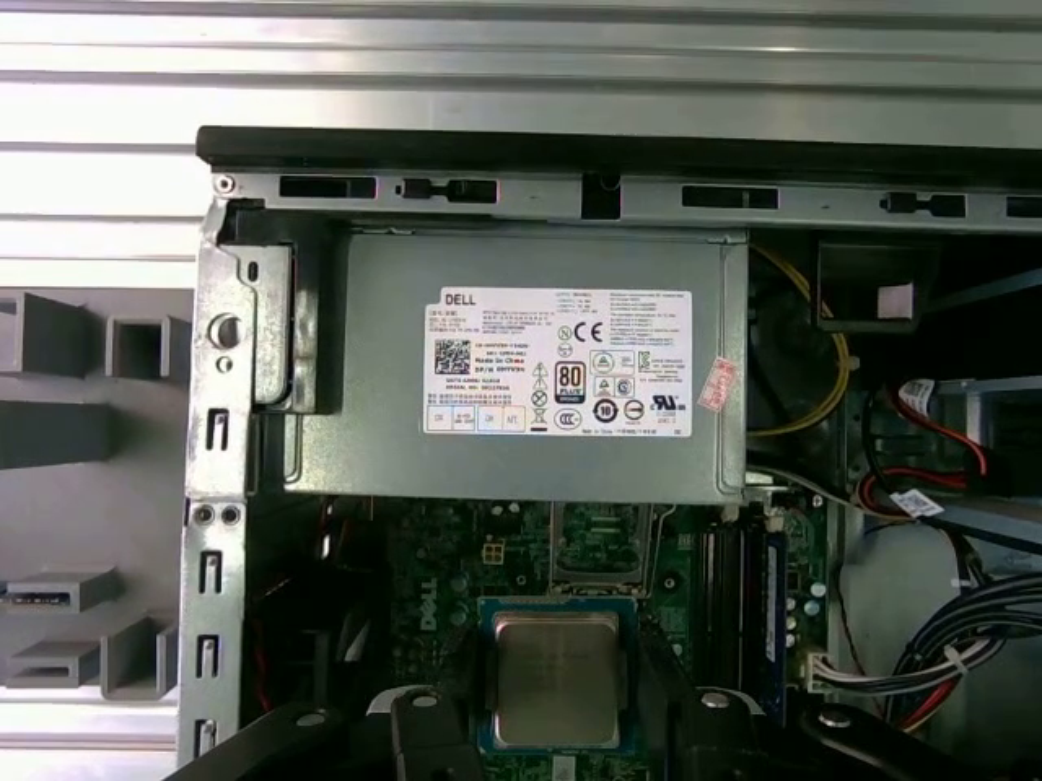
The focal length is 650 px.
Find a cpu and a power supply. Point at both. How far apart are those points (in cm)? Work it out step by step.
Cpu: pixel (557, 680), depth ≈ 14.9 cm
Power supply: pixel (521, 366), depth ≈ 18.6 cm
Difference in the image plane ≈ 7.5 cm
Depth difference = 18.6 - 14.9 = 3.7 cm
Distance = √(difference in the image plane² + depth difference²) = √(7.5² + 3.7²) = 8.4 cm
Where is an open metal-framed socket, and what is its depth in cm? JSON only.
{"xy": [595, 552], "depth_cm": 32.6}
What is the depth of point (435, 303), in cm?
18.6
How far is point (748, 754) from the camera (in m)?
0.094
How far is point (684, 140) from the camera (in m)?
0.175
